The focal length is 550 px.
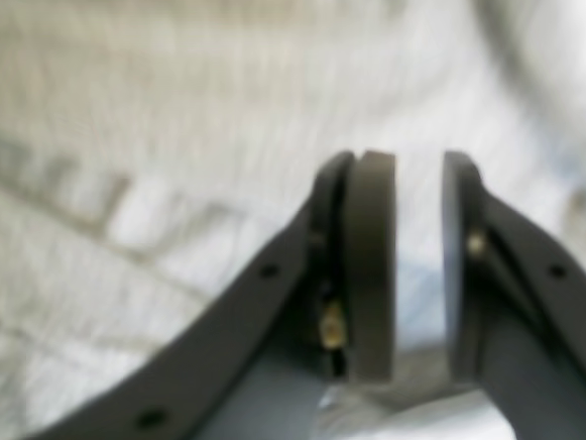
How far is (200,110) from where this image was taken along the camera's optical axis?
229 mm

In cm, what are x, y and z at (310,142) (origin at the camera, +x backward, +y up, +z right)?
(-21.4, 2.9, 0.8)

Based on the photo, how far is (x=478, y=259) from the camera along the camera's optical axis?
8.7 cm

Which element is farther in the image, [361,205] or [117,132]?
[117,132]

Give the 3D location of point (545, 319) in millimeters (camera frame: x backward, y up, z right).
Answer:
(-70, -14, 34)

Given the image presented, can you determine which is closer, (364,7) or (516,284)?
(516,284)

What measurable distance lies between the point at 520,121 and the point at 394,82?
0.05 meters

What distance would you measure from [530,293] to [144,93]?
19.5 cm

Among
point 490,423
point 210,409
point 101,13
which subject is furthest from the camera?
point 101,13

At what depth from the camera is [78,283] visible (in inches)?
9.23

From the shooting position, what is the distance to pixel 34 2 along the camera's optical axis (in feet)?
0.84

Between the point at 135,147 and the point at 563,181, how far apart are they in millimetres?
164

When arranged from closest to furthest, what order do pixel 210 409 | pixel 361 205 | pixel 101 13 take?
pixel 210 409 < pixel 361 205 < pixel 101 13

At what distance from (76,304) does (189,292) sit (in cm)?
4.5

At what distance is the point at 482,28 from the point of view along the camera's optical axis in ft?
0.65

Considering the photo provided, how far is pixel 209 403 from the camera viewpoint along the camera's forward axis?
0.208 feet

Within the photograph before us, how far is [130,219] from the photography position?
0.23m

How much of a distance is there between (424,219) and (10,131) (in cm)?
17.1

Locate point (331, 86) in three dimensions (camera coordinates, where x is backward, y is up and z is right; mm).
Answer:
(-214, 51, 16)

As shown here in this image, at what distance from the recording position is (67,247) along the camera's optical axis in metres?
0.24

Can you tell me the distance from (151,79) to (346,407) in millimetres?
148

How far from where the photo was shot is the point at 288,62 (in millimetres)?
221

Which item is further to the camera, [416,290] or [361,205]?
[416,290]
